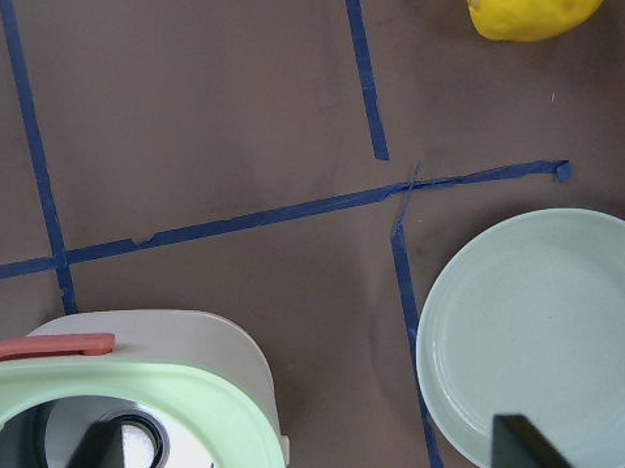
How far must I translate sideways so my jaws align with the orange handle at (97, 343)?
Laterally, the orange handle at (97, 343) lies away from the gripper tips by 0.094 meters to the left.
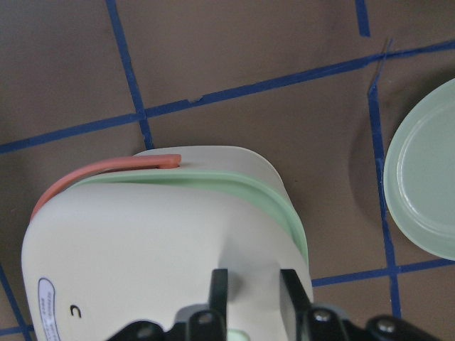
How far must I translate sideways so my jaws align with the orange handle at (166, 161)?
Laterally, the orange handle at (166, 161) lies away from the gripper tips by 0.055 meters to the left.
